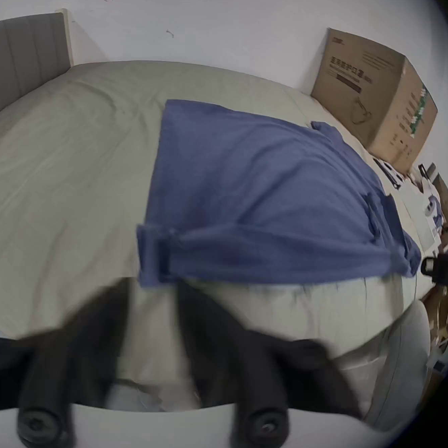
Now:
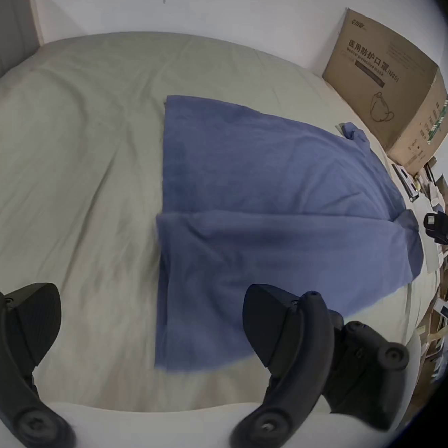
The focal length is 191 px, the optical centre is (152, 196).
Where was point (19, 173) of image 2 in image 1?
[69, 133]
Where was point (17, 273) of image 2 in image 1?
[63, 175]
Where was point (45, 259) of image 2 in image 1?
[85, 167]
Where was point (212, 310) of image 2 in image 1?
[187, 192]
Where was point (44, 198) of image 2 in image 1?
[87, 142]
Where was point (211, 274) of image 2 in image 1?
[186, 175]
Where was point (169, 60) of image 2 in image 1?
[172, 80]
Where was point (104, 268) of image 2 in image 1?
[122, 169]
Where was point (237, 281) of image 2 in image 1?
[204, 180]
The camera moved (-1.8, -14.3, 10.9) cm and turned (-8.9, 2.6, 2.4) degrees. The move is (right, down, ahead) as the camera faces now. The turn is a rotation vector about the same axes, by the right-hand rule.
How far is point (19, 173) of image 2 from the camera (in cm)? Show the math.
In image 1: (69, 133)
Lens distortion: too large to triangulate
Depth by eye ≈ 20.9 cm
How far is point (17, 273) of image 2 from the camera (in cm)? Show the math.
In image 1: (63, 175)
Lens distortion: too large to triangulate
Depth by eye ≈ 14.7 cm
